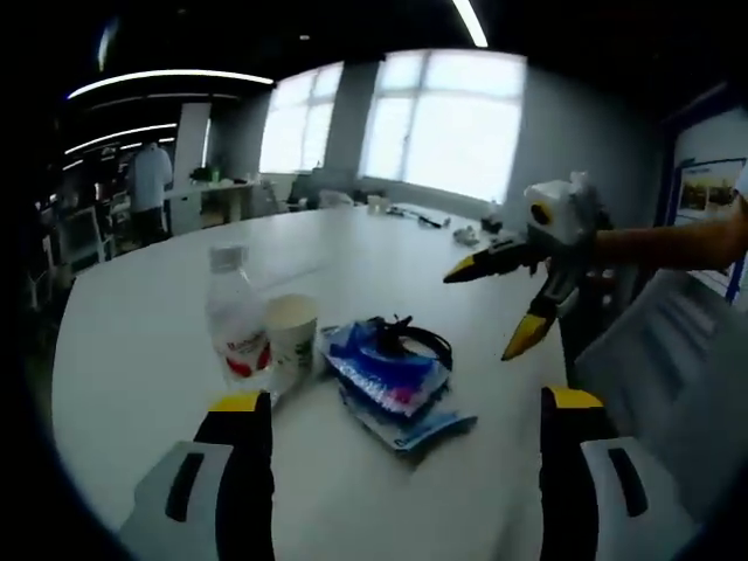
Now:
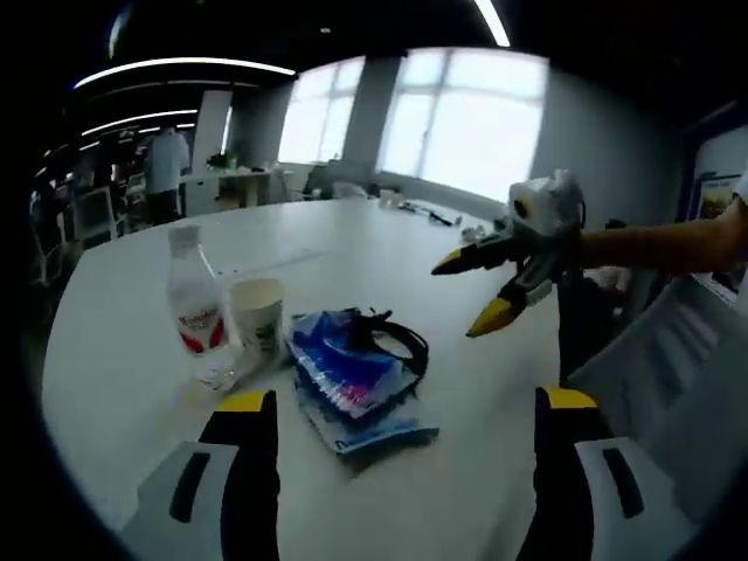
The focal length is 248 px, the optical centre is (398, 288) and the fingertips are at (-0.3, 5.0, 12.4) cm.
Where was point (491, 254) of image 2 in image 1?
[504, 259]
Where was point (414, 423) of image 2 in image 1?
[455, 415]
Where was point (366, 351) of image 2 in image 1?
[402, 355]
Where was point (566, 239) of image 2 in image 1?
[585, 244]
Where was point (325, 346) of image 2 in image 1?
[363, 355]
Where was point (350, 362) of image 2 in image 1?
[390, 368]
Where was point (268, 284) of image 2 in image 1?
[297, 300]
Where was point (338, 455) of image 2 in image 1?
[397, 452]
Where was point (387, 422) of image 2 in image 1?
[431, 417]
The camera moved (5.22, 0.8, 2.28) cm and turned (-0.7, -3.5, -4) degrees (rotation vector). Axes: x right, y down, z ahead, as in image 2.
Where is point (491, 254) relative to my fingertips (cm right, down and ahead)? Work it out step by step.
Match in image 1: (504, 259)
Lens distortion: too large to triangulate
Estimated depth ≈ 30.0 cm
Right of the camera ≈ 11.8 cm
Down from the camera ≈ -4.4 cm
From the fingertips = (right, down, depth) − fingertips = (11.8, -4.4, 30.0) − (-0.3, 5.0, 12.4) = (12.1, -9.4, 17.6) cm
Would the fingertips close on that exact spot? no
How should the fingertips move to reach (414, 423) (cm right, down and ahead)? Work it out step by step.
Match in image 1: (455, 415)
Lens distortion: too large to triangulate
Estimated depth ≈ 22.5 cm
Right of the camera ≈ 1.6 cm
Down from the camera ≈ 13.7 cm
From the fingertips = (right, down, depth) − fingertips = (1.6, 13.7, 22.5) − (-0.3, 5.0, 12.4) = (1.9, 8.7, 10.1) cm
Would the fingertips close on that exact spot? no
